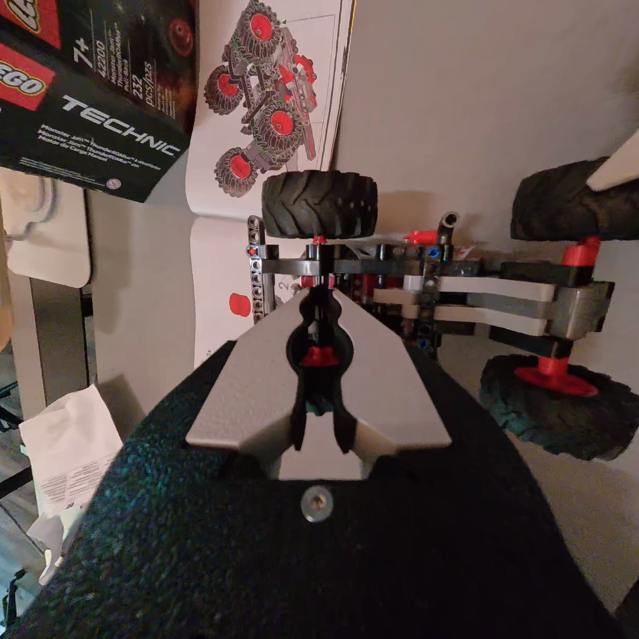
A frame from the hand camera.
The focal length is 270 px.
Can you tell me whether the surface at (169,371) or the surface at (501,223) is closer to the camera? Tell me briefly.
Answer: The surface at (501,223) is nearer.
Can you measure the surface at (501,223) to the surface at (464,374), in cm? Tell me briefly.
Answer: Roughly 11.6 cm.
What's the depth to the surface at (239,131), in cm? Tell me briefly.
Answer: Approximately 22.4 cm.
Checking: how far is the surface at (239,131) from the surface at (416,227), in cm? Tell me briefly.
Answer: Somewhere around 16.7 cm.
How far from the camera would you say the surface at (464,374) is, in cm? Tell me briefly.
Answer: Approximately 21.7 cm.
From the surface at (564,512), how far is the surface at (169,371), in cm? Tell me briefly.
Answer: The distance is about 39.8 cm.
